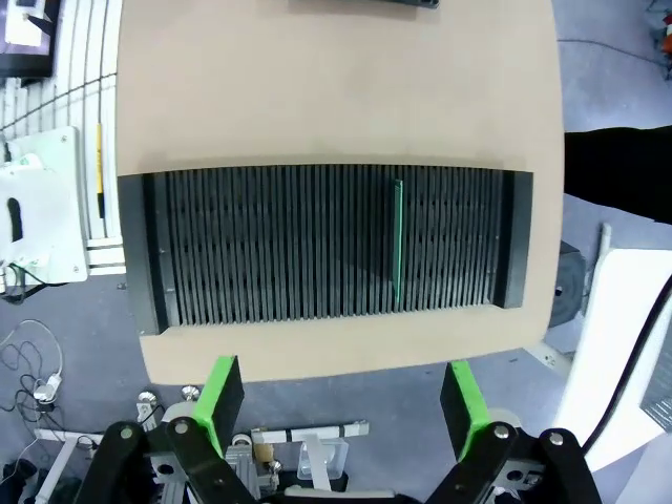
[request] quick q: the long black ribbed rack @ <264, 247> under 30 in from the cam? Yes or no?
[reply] yes
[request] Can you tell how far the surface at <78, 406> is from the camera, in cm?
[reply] 133.4 cm
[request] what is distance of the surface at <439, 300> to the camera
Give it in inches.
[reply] 18.4 in
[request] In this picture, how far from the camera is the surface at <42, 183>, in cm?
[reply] 41.8 cm
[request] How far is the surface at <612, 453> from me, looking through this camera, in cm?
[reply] 73.0 cm
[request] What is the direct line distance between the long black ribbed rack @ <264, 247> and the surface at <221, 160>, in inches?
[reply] 4.3 in
